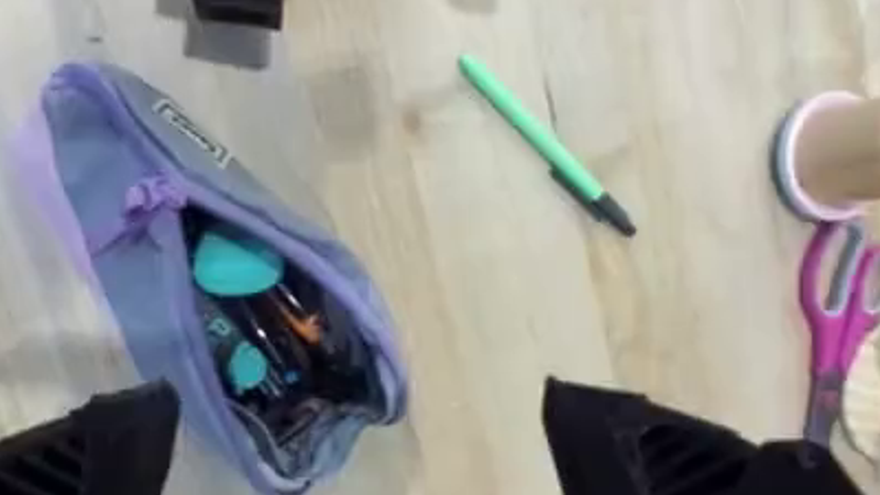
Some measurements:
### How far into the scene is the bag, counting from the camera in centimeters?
approx. 31.2 cm

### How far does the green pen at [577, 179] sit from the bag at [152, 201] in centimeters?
approx. 25.6 cm

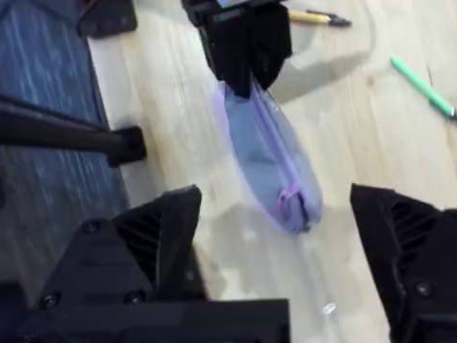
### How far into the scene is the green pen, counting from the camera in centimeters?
approx. 48.0 cm

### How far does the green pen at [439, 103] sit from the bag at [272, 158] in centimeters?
approx. 25.6 cm

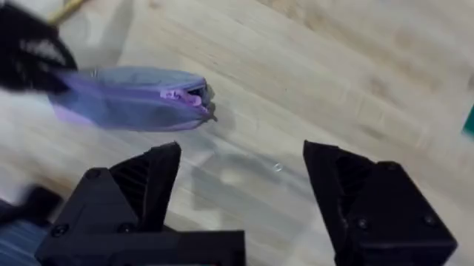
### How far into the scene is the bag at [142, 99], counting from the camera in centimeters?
approx. 32.3 cm

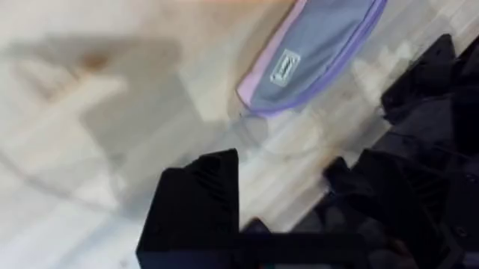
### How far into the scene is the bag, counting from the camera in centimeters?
approx. 30.9 cm

